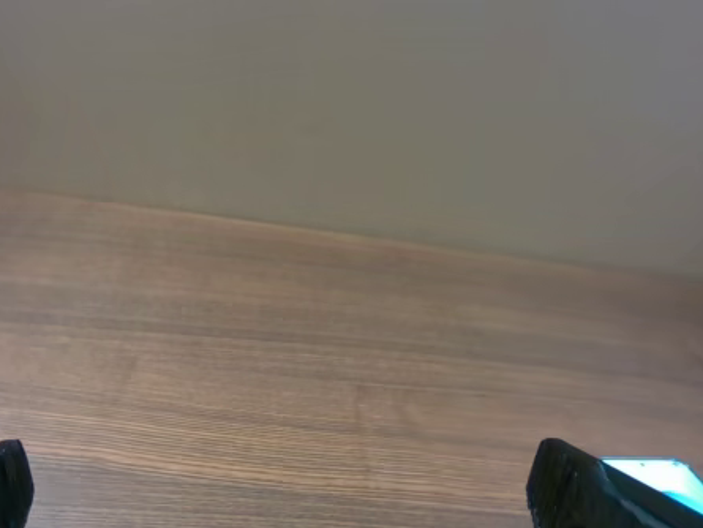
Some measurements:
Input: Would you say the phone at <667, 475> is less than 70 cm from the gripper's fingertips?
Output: yes
